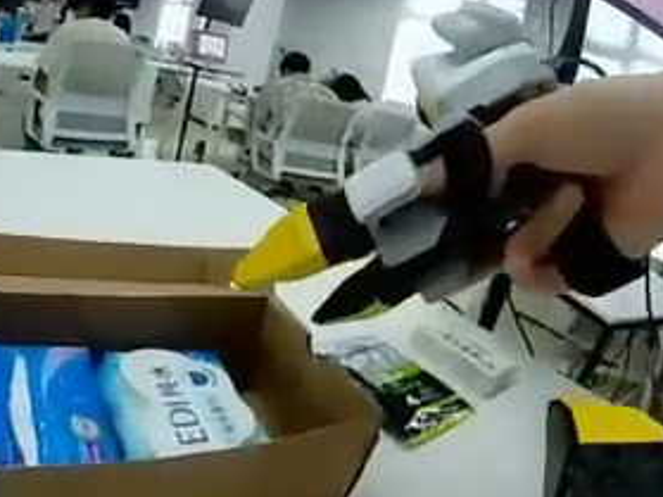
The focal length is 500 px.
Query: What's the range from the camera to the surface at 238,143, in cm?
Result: 355.4
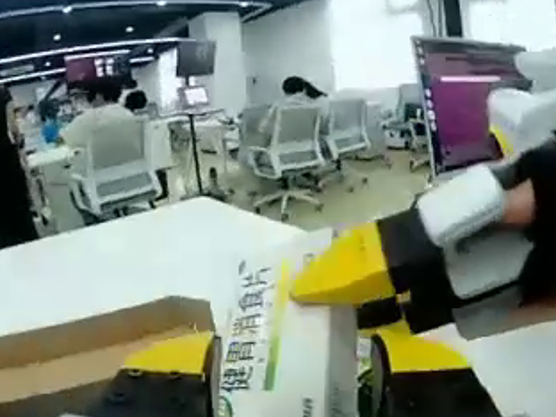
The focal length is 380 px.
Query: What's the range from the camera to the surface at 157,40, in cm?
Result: 566.8
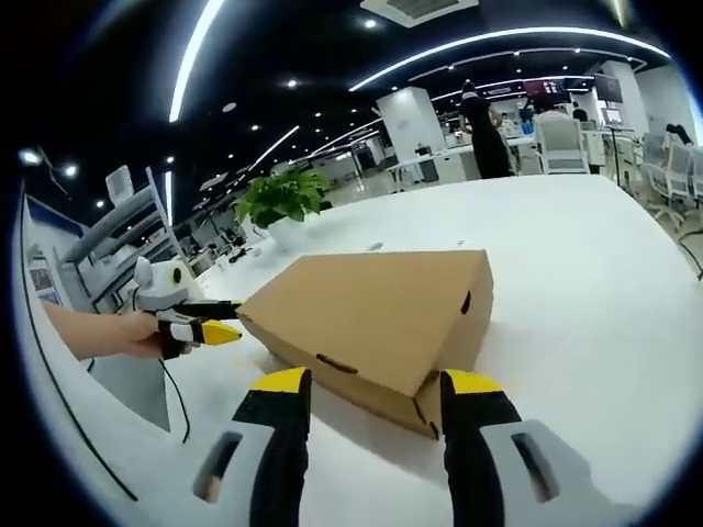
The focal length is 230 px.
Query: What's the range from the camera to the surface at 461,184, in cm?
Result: 84.5
